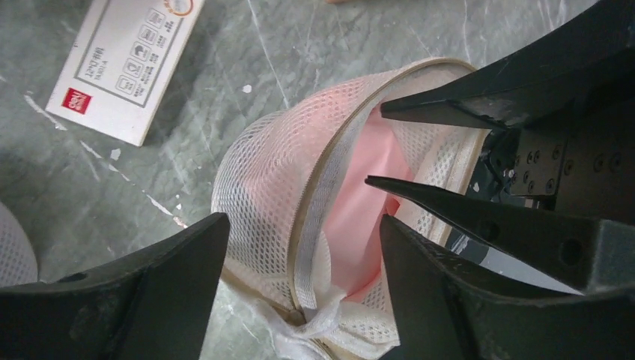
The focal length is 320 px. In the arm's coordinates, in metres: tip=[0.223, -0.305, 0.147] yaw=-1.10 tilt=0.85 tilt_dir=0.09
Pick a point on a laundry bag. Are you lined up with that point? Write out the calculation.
Laundry bag: at (302, 270)
Going straight down, the gripper lands at: (246, 184)
Gap right in the image ≈ -0.005 m (measured in the arm's xy plane; from this camera angle, the point appears right of the landing spot)
Gap up in the image ≈ -0.019 m
Image right, in the arm's axes = (cos(yaw), sin(yaw)) = (cos(-1.10), sin(-1.10)) = (0.454, -0.891)
Image up, in the arm's axes = (-sin(yaw), cos(yaw)) = (0.891, 0.454)
Move = gap right × image right + gap up × image up = -0.005 × (0.454, -0.891) + (-0.019) × (0.891, 0.454) = (-0.019, -0.004) m
New position = tip + move = (0.223, -0.305) + (-0.019, -0.004) = (0.204, -0.309) m
Distance to move = √((-0.019)² + (-0.004)²) = 0.019 m
Lined up (within 0.02 m)? 0.019 < 0.02, so yes
